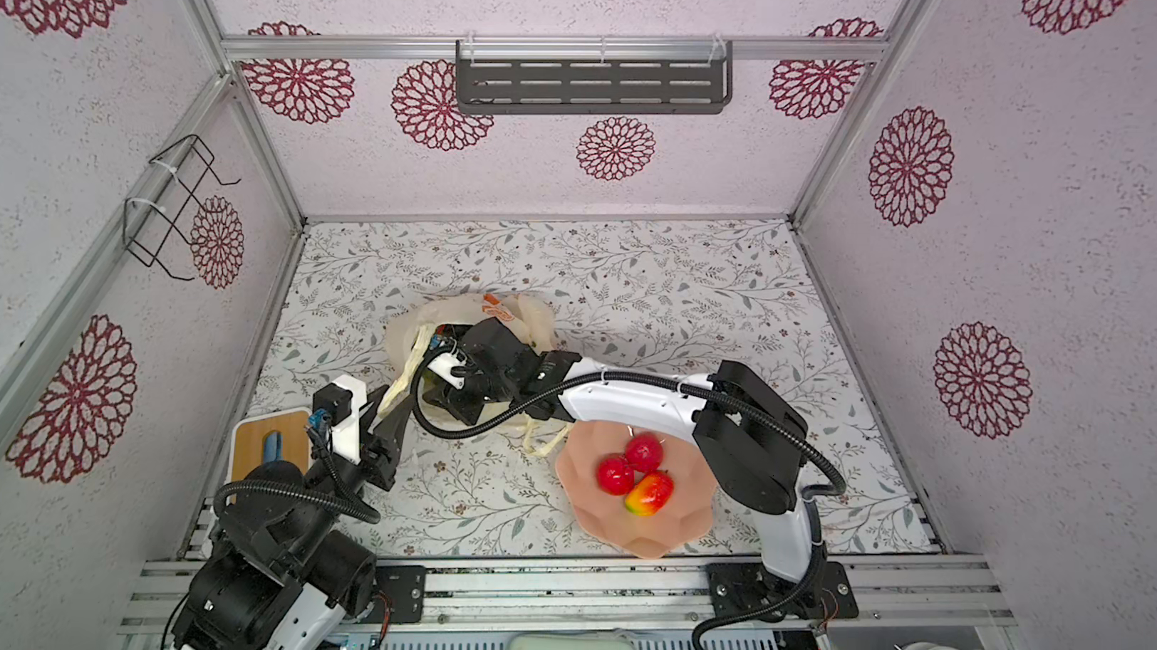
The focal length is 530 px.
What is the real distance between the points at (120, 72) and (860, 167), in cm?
128.6
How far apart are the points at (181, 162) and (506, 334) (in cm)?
57.5
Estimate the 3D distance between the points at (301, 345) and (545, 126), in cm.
65.4
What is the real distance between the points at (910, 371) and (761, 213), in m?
0.472
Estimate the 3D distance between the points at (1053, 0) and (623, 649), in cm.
100.3
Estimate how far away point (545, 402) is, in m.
0.644
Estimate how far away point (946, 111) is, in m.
0.857
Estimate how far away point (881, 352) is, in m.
1.022
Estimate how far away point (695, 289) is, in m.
1.112
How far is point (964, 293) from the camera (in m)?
0.826
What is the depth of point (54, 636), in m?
0.634
